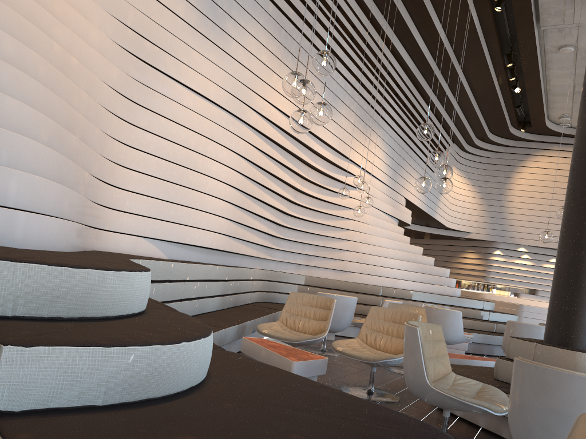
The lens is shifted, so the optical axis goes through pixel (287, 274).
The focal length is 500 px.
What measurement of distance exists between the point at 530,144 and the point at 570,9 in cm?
699

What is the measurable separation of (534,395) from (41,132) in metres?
2.71

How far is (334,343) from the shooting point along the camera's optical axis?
4.47m

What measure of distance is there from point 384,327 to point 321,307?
72 cm

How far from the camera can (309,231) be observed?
328 inches

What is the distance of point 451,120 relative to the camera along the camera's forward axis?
1307cm

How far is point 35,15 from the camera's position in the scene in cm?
300

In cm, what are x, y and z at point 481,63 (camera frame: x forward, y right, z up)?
(1044, 402, 437)

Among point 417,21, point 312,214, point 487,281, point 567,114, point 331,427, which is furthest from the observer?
point 487,281

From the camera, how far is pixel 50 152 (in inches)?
104

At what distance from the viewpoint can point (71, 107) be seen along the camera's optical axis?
10.3 ft

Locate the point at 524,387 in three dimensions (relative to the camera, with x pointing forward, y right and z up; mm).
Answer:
(2151, 1012, -486)

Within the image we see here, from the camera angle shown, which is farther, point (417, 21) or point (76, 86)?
point (417, 21)

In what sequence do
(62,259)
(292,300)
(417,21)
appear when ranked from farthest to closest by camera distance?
(417,21), (292,300), (62,259)

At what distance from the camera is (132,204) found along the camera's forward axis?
428 cm

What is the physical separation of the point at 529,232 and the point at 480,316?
7.14m

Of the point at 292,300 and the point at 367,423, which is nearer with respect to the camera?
the point at 367,423

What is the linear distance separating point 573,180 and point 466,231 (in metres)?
12.1

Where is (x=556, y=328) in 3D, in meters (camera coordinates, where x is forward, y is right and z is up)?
(3.85, 2.05, -0.42)

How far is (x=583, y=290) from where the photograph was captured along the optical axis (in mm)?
3751

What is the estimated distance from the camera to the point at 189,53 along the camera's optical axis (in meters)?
4.64

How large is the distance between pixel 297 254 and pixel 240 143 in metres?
3.22

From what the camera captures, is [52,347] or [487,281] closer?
[52,347]
